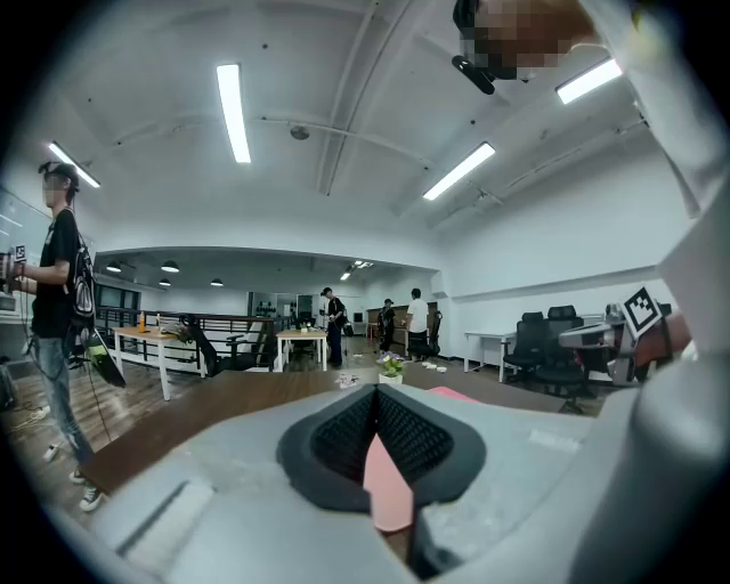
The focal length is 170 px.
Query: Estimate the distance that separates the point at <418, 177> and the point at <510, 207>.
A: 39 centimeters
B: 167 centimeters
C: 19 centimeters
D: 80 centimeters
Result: B
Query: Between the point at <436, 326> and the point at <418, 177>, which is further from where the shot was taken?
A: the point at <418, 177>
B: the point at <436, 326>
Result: B
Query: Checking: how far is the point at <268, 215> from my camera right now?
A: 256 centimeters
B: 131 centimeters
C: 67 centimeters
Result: A
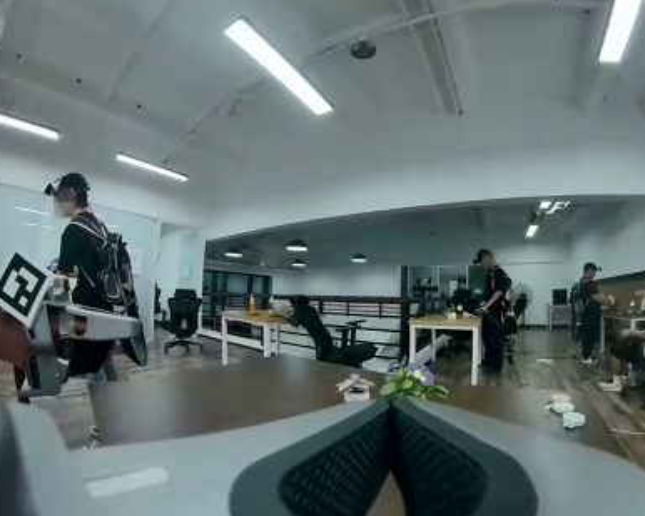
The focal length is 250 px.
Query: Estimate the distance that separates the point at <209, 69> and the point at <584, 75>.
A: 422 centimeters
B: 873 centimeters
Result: A
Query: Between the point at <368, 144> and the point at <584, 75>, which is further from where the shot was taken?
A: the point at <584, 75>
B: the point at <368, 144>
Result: B
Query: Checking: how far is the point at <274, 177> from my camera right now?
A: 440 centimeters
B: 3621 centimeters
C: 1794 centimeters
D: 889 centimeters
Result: A
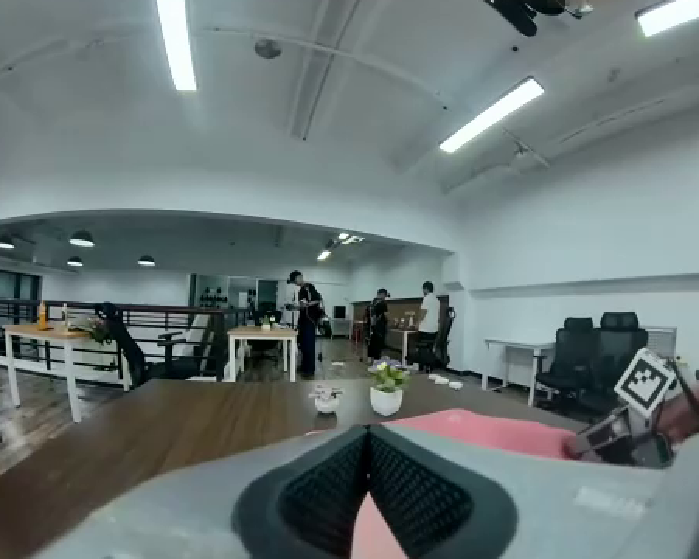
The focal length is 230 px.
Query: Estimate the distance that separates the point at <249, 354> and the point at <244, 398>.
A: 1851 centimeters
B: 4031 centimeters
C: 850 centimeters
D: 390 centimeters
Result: D
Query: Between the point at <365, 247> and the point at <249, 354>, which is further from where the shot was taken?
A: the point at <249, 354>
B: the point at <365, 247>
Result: B
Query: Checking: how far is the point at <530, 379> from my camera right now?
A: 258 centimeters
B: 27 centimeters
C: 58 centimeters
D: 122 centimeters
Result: A
